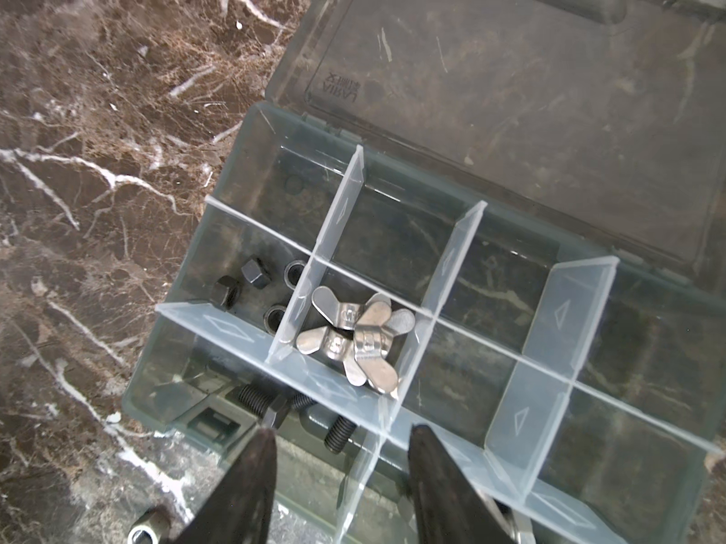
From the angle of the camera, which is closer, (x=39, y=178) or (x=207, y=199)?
(x=207, y=199)

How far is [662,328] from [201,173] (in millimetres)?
340

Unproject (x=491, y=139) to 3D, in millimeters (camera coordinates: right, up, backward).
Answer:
(91, 89, -226)

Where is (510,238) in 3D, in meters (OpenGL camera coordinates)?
(0.098, 0.021, -0.213)

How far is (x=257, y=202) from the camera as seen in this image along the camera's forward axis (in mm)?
229

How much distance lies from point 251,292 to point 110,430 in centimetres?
15.2

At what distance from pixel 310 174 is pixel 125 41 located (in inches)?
7.66

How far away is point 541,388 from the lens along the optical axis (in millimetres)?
179

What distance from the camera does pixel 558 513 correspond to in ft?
0.564

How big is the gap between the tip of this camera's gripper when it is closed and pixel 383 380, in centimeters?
8.7

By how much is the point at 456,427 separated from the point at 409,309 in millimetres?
81

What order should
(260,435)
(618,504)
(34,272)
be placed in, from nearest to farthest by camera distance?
(260,435), (618,504), (34,272)

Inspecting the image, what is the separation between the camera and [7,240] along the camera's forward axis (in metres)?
0.237

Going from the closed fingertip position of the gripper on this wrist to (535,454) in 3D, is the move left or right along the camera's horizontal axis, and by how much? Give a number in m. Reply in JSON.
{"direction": "right", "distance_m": 0.094}

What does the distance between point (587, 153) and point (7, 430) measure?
1.590ft

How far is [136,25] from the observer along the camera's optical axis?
24.3cm

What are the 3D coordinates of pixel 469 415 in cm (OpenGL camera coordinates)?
(7.2, -9.2, -21.6)

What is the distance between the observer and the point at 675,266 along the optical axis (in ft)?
0.711

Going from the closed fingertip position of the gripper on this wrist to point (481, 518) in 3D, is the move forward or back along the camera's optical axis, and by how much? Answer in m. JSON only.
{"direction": "back", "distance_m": 0.032}

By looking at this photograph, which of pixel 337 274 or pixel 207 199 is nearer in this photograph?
pixel 207 199

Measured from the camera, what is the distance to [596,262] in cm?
17.2

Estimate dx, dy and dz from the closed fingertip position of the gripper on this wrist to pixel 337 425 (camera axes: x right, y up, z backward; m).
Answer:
(-0.010, -0.046, -0.109)

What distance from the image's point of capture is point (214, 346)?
225 millimetres

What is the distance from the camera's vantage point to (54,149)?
24.0 cm

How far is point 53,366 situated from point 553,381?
0.355 m

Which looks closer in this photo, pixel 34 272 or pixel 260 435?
pixel 260 435

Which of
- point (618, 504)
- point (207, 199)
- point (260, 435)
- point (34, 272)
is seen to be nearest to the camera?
point (260, 435)
